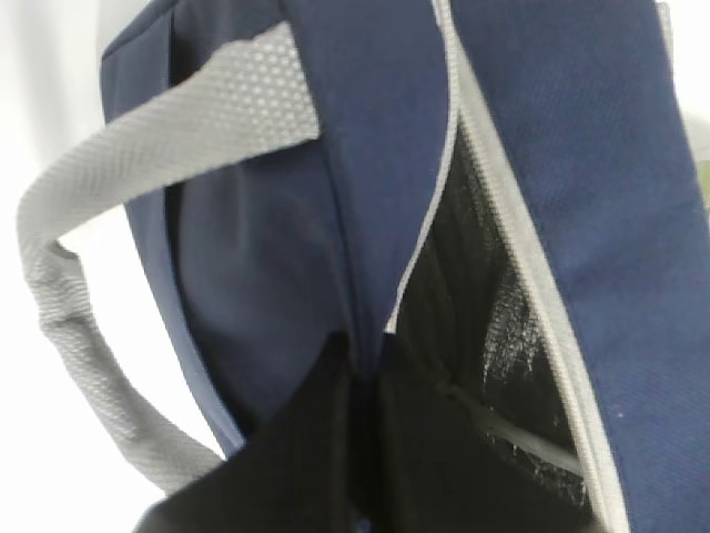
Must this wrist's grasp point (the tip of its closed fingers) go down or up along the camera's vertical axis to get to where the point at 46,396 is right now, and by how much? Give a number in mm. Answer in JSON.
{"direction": "down", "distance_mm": 39}

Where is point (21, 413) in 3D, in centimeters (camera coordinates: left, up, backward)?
(15.7, -7.8, -26.0)

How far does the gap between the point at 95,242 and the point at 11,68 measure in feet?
0.290

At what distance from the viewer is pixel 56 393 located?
0.867 ft

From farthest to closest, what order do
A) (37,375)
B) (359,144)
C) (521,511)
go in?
(37,375) > (359,144) > (521,511)

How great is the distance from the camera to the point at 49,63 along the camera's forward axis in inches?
10.29

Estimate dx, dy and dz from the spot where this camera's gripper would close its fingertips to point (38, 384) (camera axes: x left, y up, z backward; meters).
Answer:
(0.153, -0.033, -0.141)

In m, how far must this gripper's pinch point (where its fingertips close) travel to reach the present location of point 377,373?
0.024

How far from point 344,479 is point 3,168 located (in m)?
0.258

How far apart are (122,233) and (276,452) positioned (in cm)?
22.9

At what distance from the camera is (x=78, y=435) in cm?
26.8

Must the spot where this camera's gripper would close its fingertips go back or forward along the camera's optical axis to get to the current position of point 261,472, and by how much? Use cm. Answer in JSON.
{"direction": "back", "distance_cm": 5.4}

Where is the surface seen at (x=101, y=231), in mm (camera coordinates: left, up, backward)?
(125, 8, -270)

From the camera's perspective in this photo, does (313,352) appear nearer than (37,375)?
Yes

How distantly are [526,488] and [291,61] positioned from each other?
0.068 meters

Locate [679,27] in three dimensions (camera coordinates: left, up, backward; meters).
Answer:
(-0.225, 0.153, -0.382)

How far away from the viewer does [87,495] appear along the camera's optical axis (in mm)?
269

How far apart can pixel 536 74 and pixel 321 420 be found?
6.8 cm

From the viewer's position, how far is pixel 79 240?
0.878 ft

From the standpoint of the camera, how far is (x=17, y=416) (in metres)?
0.259

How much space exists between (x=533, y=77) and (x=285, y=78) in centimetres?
4.3

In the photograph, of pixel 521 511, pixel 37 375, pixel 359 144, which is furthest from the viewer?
pixel 37 375

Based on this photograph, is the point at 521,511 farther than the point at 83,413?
No

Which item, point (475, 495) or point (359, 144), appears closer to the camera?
point (475, 495)

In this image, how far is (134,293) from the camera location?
27.5 cm

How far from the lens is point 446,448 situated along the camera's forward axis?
74mm

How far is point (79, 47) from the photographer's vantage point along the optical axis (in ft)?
0.870
